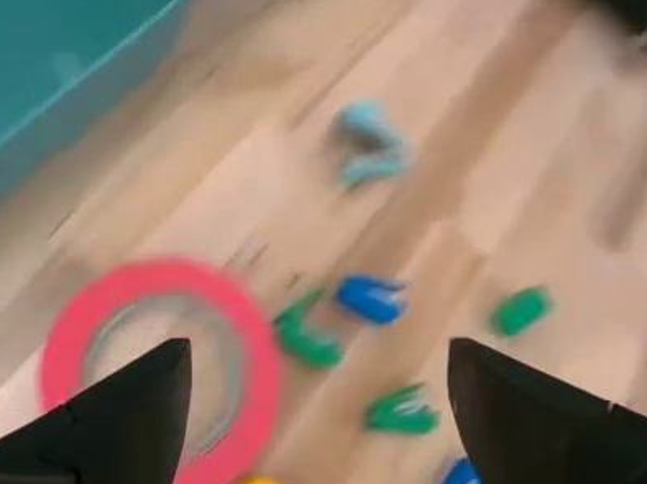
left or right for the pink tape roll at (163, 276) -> Left.
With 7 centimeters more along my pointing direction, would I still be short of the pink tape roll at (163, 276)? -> Yes
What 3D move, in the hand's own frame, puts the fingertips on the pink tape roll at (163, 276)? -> Left 6.8 centimeters, then down 4.3 centimeters, then forward 16.0 centimeters.
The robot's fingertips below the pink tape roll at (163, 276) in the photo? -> Yes.
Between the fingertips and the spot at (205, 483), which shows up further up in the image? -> The fingertips.
